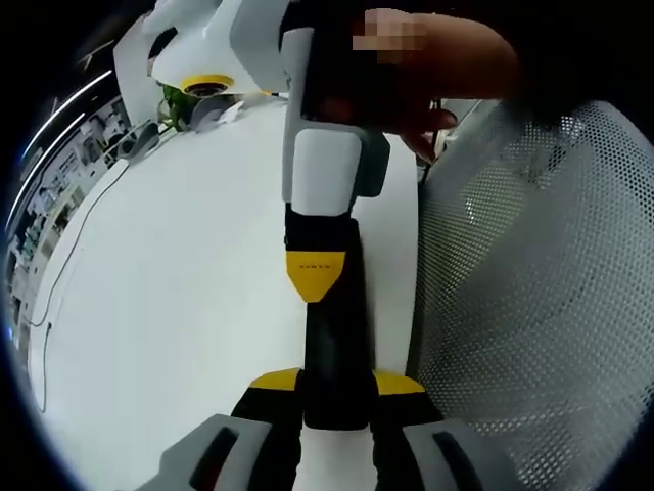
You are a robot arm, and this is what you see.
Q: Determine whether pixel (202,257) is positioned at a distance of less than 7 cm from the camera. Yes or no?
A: No.
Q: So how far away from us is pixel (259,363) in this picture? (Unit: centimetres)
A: 12.5 cm.
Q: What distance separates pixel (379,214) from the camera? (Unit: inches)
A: 7.6 in.
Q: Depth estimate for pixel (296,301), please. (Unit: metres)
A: 0.150 m.
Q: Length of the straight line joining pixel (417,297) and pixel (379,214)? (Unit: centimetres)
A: 8.3 cm.
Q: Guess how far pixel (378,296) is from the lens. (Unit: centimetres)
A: 15.1 cm.
